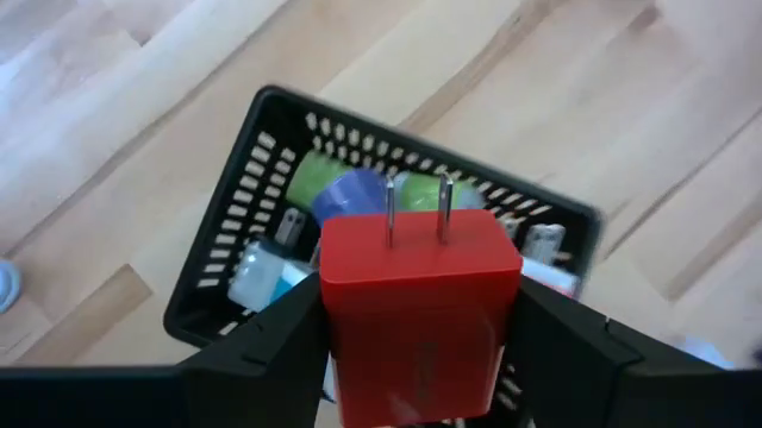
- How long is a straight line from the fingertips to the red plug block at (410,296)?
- 2.9 cm from the fingertips.
